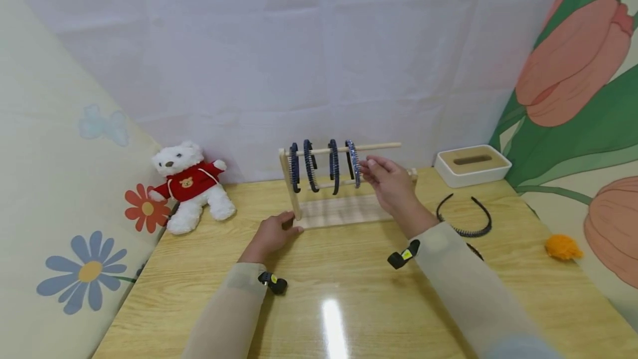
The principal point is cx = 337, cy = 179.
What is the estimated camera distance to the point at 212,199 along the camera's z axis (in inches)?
27.16

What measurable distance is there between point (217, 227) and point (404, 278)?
0.506 m

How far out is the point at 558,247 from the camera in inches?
20.72

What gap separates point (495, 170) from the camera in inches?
27.80

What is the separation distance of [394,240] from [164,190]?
649 mm

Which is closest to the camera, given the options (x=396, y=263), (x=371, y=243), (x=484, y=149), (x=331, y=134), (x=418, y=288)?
(x=396, y=263)

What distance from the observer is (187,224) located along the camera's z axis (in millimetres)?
645

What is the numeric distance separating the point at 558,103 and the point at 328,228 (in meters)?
0.624

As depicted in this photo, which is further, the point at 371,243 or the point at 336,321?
the point at 371,243

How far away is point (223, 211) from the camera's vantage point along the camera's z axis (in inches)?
26.24

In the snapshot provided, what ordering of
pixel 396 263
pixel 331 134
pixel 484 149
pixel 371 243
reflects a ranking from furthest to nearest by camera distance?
1. pixel 484 149
2. pixel 331 134
3. pixel 371 243
4. pixel 396 263

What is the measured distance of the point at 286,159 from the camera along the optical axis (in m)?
0.514

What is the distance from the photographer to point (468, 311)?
380 millimetres

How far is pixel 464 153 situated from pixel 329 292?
0.585 meters

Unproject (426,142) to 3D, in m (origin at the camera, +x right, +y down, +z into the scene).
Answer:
(0.271, -0.127, 0.741)

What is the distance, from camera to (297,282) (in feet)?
1.775

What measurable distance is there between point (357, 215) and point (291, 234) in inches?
7.33

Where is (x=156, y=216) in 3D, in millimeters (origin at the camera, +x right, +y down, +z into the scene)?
(-506, 112, 677)

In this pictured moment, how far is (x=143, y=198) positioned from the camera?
63.8 cm

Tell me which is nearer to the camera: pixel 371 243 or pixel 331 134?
pixel 371 243

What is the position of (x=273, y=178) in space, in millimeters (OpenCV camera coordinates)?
(-205, -6, 774)

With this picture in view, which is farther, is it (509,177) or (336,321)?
(509,177)

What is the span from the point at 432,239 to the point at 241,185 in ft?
2.054
